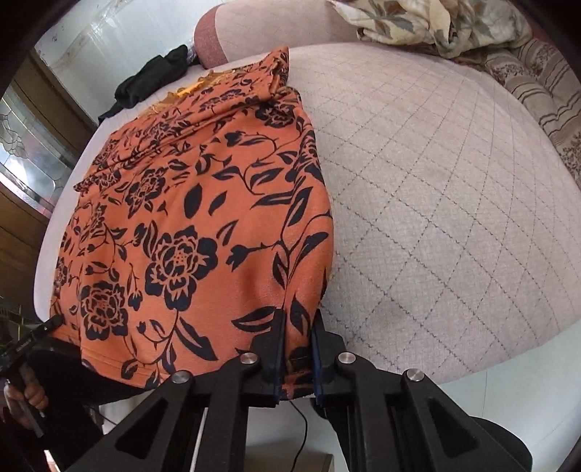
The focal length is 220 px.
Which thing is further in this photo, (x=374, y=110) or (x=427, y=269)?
(x=374, y=110)

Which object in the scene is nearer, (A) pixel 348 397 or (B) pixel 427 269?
(A) pixel 348 397

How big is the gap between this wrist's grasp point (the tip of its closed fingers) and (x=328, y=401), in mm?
67

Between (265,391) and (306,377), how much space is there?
0.03m

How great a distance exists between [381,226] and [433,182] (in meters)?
0.07

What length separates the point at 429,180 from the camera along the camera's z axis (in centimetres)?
14.7

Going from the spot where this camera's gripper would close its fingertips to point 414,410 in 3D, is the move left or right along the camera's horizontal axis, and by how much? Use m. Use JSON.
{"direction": "right", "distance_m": 0.037}

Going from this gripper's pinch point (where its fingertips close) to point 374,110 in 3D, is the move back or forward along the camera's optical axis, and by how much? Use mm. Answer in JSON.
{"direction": "forward", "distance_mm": 54}

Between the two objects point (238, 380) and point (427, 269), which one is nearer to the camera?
point (238, 380)

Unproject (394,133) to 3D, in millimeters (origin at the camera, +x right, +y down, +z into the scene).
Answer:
(93, -114, 171)

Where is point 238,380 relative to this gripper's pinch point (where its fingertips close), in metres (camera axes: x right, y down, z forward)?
(-0.020, 0.005, -0.065)

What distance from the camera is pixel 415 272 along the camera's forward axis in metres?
0.13

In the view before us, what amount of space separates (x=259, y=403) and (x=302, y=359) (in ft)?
0.10

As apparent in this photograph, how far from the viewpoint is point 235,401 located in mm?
55

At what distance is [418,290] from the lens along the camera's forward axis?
0.401 feet

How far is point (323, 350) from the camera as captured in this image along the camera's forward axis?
8.3cm

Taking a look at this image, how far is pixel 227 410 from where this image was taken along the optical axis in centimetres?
5.1

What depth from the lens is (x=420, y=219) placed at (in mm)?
138

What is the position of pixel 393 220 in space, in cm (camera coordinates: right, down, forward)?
(6.8, -2.4, 14.2)

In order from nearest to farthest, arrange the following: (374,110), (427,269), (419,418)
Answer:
(419,418)
(427,269)
(374,110)

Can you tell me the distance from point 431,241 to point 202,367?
164 millimetres

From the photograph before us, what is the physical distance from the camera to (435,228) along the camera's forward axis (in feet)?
0.44

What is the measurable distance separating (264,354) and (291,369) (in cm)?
1.9

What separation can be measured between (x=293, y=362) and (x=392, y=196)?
129 mm

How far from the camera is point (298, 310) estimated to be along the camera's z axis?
0.320 feet

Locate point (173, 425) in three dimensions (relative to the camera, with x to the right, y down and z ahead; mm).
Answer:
(-35, 49, 43)

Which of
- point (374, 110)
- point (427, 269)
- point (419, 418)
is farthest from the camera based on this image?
point (374, 110)
